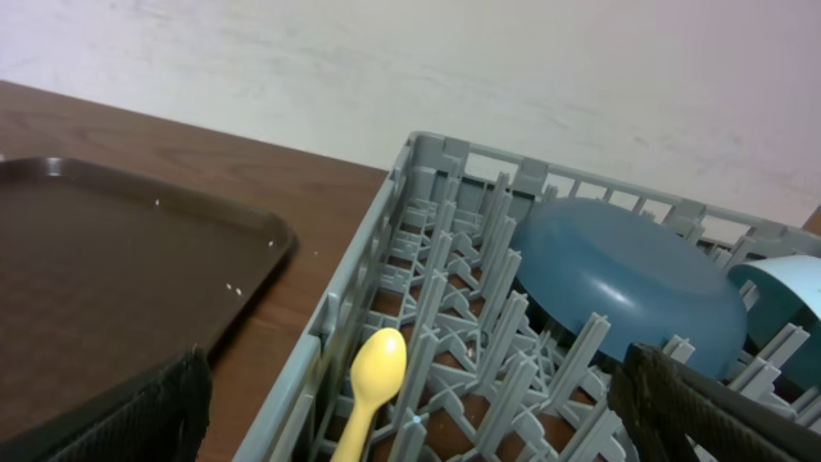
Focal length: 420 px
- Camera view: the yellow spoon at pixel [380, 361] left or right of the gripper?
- Left, that's it.
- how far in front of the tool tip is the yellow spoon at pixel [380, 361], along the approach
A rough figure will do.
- Something like 0.13 metres.
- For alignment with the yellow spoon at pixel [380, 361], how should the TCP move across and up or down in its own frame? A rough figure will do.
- It's 0.02 metres to the left and 0.11 metres down.
